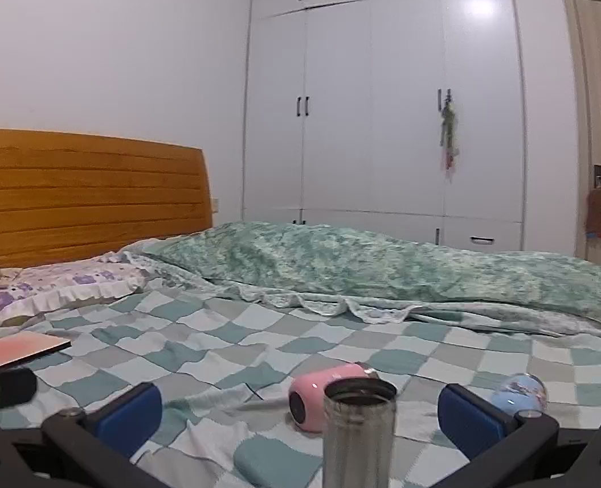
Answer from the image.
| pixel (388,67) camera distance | 2216 mm. |
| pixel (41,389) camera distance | 560 mm. |
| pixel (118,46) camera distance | 1739 mm. |
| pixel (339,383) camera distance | 342 mm. |
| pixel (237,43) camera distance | 2540 mm. |
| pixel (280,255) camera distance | 1364 mm. |
